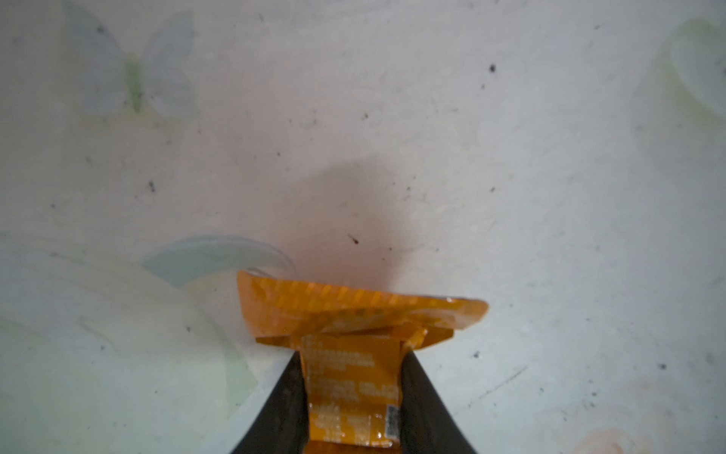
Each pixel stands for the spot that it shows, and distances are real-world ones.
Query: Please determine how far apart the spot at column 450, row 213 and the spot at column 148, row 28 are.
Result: roughly 120 mm
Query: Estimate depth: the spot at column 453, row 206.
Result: It's 96 mm away.
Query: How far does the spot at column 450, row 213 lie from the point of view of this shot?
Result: It's 96 mm away.
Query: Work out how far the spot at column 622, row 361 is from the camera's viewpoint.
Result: I'd say 109 mm.
